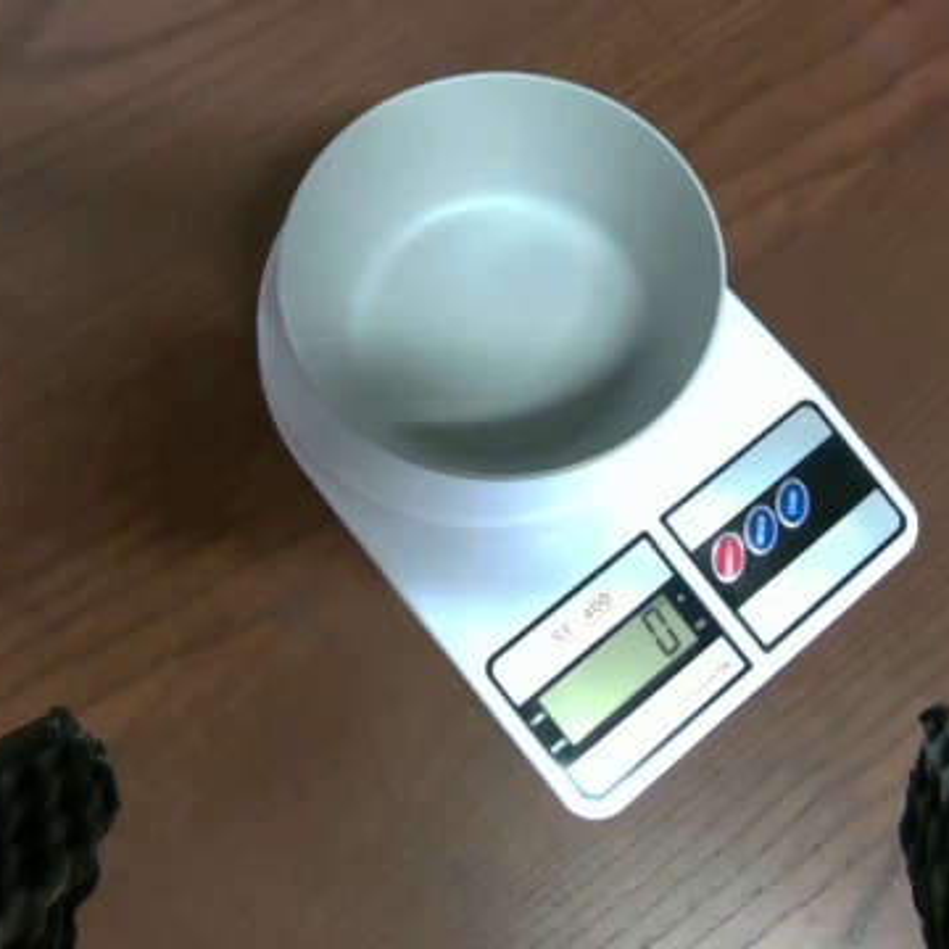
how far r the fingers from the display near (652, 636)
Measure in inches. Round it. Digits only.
7
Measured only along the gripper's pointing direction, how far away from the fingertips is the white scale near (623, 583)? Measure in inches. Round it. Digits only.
6
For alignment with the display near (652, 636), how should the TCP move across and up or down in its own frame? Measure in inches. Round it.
right: 2; down: 4
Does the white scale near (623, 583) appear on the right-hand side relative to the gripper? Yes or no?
Yes.
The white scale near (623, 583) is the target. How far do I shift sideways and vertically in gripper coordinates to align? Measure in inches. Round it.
right: 1; down: 3
